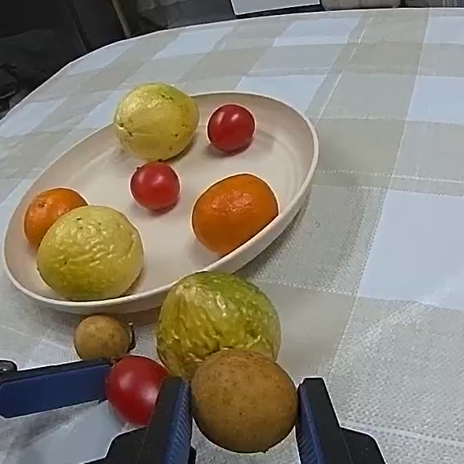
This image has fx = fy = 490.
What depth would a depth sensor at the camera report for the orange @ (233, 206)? Around 0.228m.
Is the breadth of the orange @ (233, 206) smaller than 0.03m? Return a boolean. False
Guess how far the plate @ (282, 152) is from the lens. I'd say 0.295m.
